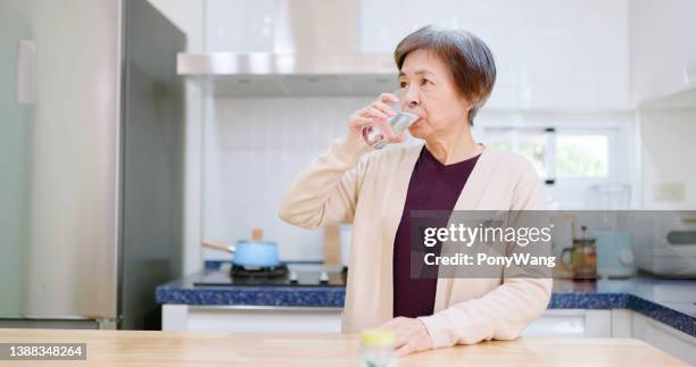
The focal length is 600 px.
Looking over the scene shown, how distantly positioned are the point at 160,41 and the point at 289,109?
600 mm

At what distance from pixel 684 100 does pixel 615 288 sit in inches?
28.5

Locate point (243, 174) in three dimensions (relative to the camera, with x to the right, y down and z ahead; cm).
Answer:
(-45, -4, 263)

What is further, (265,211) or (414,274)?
(265,211)

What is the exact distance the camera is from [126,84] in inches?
79.3

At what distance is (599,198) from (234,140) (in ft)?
5.16

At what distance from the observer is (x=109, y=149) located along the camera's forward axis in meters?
1.98

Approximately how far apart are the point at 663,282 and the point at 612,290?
32 cm

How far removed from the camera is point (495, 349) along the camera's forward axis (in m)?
0.99

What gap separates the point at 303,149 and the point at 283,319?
2.79 feet

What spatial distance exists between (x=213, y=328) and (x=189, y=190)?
79 cm

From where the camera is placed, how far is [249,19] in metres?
2.53

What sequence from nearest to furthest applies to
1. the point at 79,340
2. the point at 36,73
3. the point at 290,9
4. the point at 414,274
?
the point at 79,340 → the point at 414,274 → the point at 36,73 → the point at 290,9

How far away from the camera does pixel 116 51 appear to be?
6.51 feet

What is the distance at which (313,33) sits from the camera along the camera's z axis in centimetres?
238

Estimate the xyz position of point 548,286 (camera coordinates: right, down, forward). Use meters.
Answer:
(0.37, 0.19, 1.11)

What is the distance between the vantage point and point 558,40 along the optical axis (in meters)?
2.46

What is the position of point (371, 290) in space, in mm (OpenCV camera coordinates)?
(47, 218, 1231)

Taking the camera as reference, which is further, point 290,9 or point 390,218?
point 290,9

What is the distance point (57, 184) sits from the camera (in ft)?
6.50

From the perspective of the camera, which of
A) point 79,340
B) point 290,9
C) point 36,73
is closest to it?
point 79,340

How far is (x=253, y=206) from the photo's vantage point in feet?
8.59
